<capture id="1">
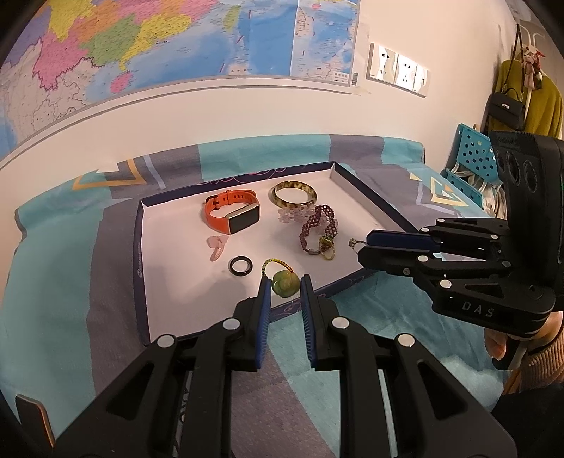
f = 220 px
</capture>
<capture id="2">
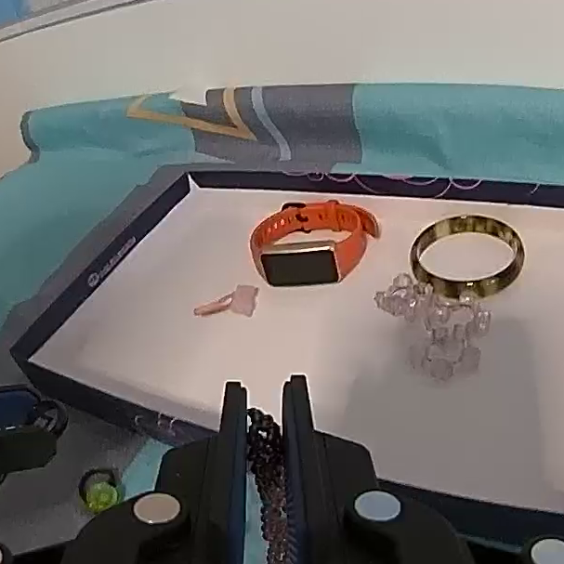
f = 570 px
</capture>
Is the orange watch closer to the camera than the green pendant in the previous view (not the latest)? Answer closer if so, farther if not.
farther
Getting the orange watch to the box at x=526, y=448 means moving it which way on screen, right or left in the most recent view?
right
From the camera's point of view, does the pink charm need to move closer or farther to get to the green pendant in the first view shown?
closer
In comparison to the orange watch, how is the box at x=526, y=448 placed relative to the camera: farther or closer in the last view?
closer
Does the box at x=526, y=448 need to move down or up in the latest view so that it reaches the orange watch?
up
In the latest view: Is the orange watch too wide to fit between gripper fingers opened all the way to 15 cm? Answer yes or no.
no
